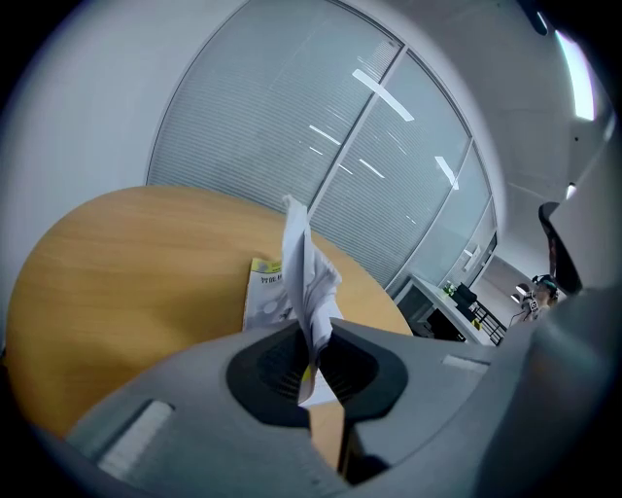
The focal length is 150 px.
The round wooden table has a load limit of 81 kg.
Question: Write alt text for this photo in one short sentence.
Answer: A gripper holds up crumpled white paper over a round wooden table in an office.

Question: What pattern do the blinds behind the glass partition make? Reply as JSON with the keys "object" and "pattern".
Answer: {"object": "blinds behind the glass partition", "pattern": "thin horizontal stripes"}

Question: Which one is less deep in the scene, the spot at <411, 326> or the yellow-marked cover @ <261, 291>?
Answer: The yellow-marked cover @ <261, 291>

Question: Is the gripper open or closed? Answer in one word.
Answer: Closed

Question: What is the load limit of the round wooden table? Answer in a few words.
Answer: 81 kg

